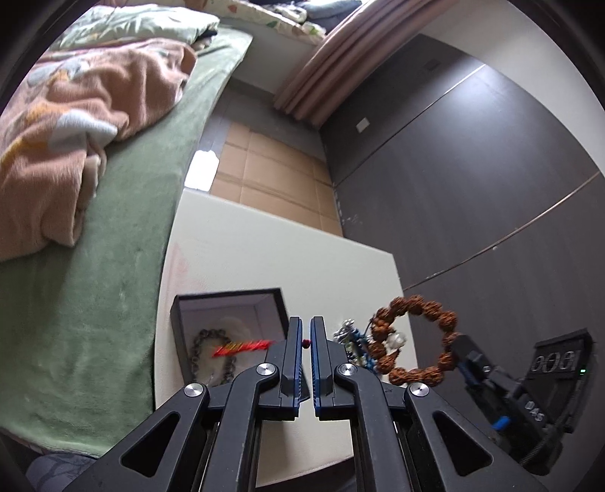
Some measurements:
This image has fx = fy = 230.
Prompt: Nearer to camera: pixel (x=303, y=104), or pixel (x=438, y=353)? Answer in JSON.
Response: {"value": "pixel (x=438, y=353)"}

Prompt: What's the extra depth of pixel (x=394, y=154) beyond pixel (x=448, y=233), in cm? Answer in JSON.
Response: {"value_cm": 26.4}

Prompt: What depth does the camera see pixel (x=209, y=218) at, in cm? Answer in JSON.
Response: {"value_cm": 27.7}

